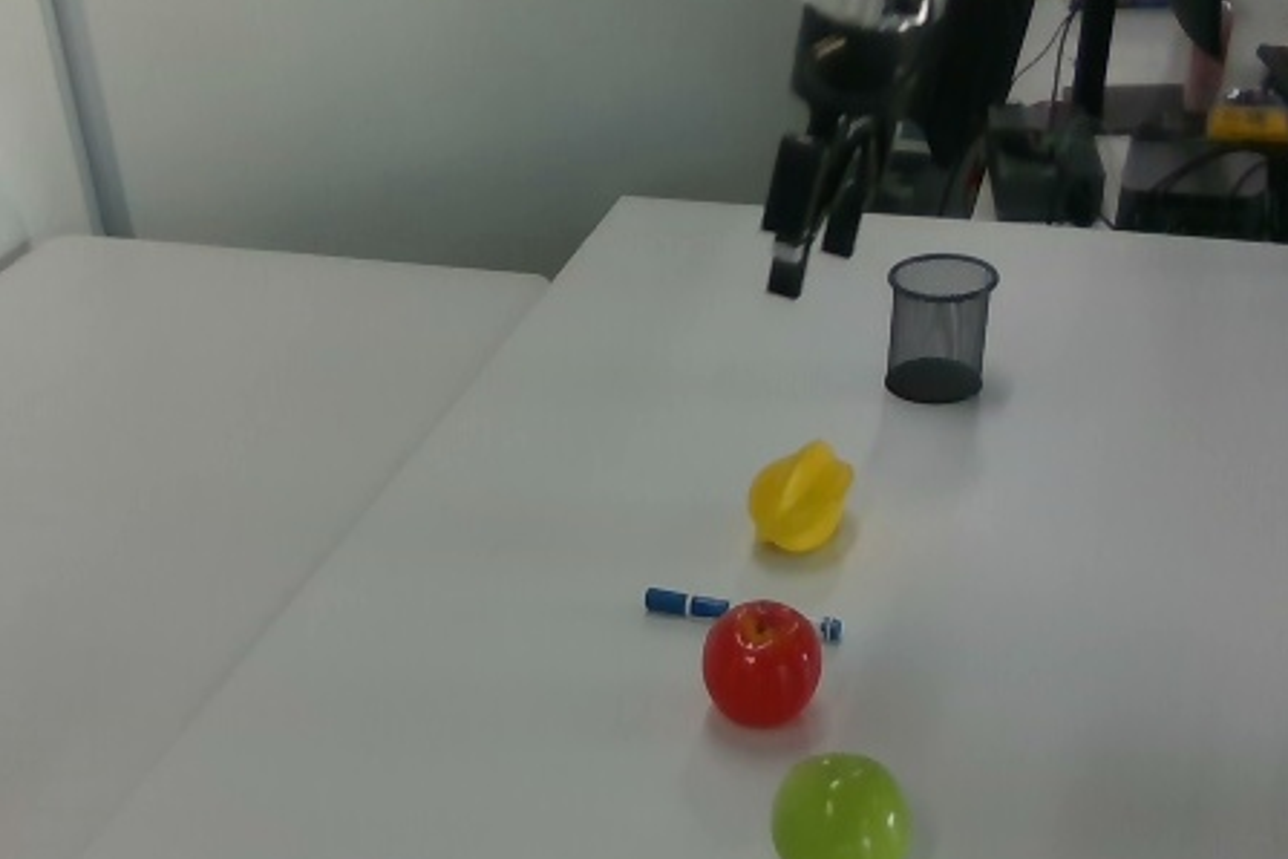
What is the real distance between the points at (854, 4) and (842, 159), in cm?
9.7
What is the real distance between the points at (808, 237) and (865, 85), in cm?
9.3
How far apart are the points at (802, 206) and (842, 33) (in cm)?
10.3
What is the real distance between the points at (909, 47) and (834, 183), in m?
0.087
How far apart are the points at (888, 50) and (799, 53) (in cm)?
5.7
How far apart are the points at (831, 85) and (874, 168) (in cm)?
9.3
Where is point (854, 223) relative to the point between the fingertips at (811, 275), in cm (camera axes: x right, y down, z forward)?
3.1, -3.7, 1.5
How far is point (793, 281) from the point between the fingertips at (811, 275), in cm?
5.1
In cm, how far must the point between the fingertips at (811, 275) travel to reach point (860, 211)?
5.6
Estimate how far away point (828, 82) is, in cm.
103.4
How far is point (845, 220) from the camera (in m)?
1.153
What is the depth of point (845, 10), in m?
1.003
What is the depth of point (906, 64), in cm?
102.8
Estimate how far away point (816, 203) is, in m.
1.066
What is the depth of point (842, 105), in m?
1.037
